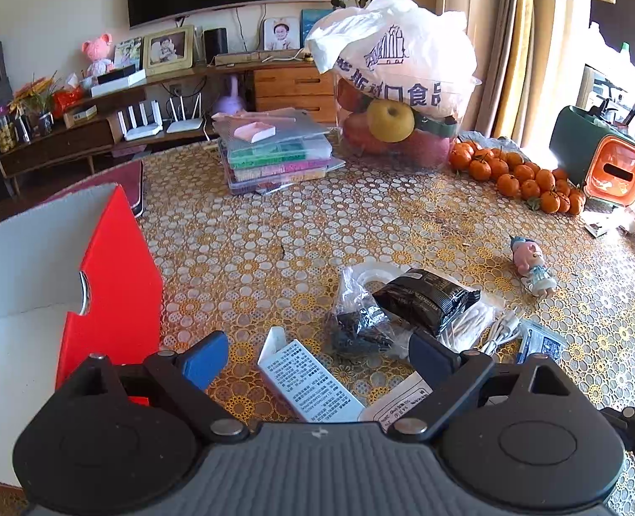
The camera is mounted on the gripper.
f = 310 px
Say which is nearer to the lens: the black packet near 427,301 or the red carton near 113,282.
The red carton

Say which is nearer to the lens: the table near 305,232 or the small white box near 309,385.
The small white box

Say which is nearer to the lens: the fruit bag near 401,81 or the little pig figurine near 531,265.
The little pig figurine

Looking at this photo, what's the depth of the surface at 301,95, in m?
1.355 m

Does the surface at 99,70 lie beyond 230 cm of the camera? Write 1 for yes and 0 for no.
0

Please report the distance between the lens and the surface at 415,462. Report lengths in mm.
47 mm

